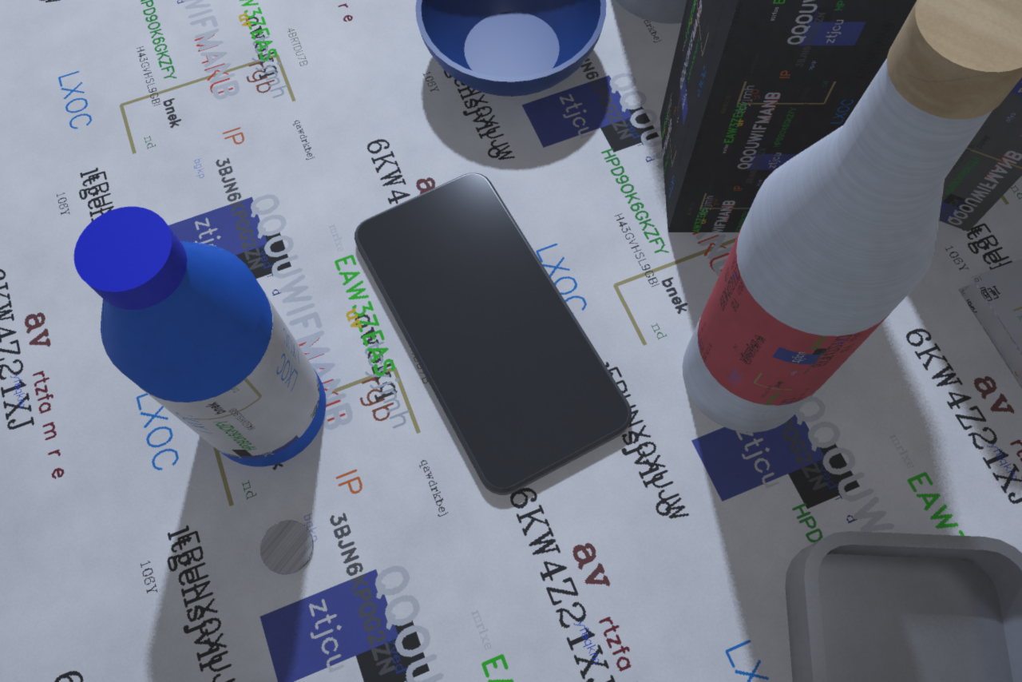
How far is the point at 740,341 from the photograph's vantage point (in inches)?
12.81

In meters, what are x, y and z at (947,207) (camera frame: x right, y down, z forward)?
(0.220, -0.067, 0.428)

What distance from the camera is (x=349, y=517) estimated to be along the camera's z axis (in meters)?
0.386

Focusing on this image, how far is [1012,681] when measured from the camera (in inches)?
13.85

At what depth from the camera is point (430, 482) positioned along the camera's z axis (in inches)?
15.41

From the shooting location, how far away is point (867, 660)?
0.356 m

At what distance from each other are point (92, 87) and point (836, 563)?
1.523 feet

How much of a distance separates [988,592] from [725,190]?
21.1cm

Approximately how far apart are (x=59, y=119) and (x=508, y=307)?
279mm

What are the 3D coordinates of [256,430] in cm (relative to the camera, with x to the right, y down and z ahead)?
(-10.5, 3.7, 35.2)

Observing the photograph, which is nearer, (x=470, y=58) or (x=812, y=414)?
(x=812, y=414)

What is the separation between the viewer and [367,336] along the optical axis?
0.420 meters

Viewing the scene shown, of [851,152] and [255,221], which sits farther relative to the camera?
[255,221]

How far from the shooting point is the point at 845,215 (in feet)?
0.815

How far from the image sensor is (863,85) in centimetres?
33.3

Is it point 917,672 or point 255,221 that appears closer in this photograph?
point 917,672

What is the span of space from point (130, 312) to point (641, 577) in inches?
9.25
